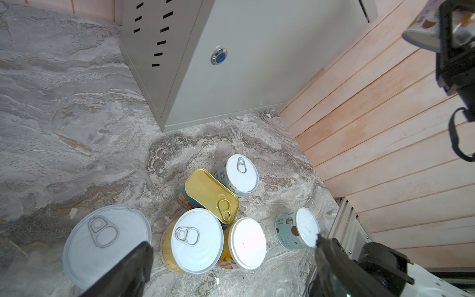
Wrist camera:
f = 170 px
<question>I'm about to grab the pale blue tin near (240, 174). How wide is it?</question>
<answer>about 7.5 centimeters</answer>
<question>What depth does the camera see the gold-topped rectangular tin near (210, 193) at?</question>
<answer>about 28.0 centimeters</answer>
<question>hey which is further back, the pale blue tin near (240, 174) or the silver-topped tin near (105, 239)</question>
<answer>the pale blue tin</answer>
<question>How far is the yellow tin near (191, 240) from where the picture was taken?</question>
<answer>about 22.1 centimeters</answer>
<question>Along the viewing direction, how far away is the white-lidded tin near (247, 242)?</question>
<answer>about 24.6 centimeters</answer>
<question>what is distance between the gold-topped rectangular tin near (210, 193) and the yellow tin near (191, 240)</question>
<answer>about 7.6 centimeters</answer>
